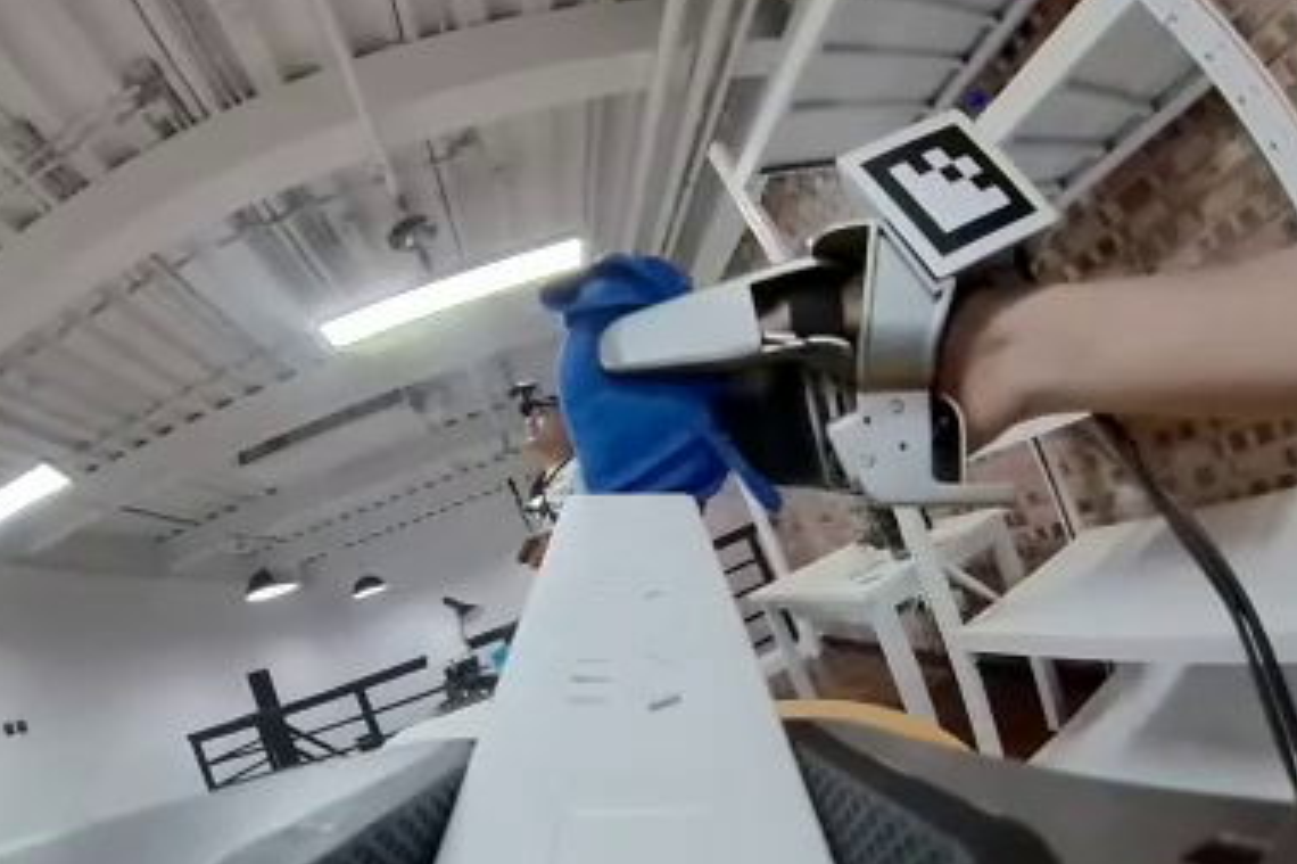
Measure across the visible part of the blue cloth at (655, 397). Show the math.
Actual span ≈ 6.4 cm
Edges: (570, 434), (709, 375)
Apparent span = √((709 - 570)² + (434 - 375)²) = 151 px
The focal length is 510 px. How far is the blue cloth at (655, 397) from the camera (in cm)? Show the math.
Distance = focal length · actual span / apparent span = 510 · 6.4 / 151 = 21.6 cm
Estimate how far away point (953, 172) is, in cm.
14.6
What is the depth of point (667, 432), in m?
0.209
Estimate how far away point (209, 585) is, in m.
4.184
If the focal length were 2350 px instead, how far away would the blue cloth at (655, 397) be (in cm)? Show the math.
Distance = focal length · actual span / apparent span = 2350 · 6.4 / 151 = 99.6 cm
